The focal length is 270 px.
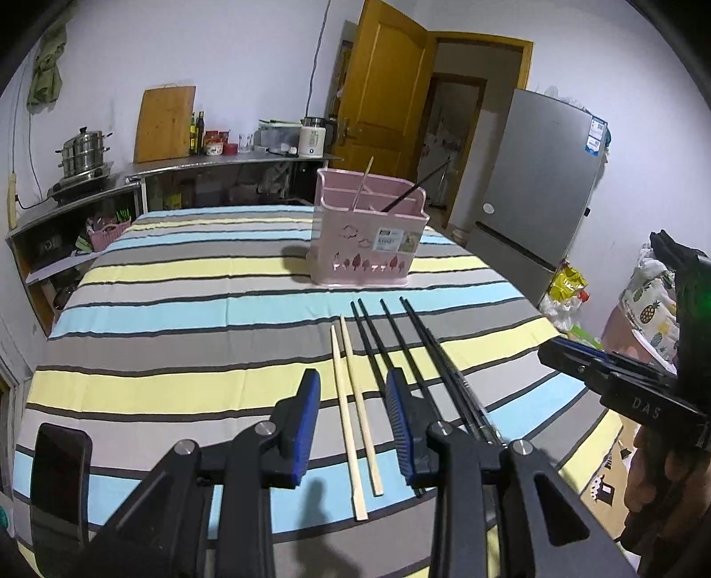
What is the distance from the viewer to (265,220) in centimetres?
52.7

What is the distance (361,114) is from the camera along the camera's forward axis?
4.780ft

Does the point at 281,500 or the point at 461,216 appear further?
the point at 461,216

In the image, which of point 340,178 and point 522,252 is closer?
point 340,178

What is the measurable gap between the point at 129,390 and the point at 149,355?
46 mm

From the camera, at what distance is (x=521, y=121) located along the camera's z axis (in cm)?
86.3

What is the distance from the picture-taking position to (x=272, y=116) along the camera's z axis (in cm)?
141.5

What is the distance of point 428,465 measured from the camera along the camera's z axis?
0.208 ft

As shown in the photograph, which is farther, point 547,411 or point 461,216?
point 461,216

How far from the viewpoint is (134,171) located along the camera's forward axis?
32.39 inches

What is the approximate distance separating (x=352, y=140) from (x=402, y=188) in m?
1.46

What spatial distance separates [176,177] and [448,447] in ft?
5.42

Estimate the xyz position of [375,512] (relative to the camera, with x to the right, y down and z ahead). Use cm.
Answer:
(1.7, 14.7, 15.4)

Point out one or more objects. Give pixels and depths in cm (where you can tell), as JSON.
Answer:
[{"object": "black phone", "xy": [60, 470]}, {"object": "striped table", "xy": [177, 320], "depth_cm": 25.8}, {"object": "pink utensil holder", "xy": [368, 235], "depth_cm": 34.2}, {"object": "grey fridge", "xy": [533, 186], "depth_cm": 96.1}]

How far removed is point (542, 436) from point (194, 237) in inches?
22.80

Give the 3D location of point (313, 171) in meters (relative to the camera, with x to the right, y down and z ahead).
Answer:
(-0.241, -0.852, 1.590)

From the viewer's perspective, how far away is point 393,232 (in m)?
0.35

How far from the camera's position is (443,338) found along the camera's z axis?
0.32 meters
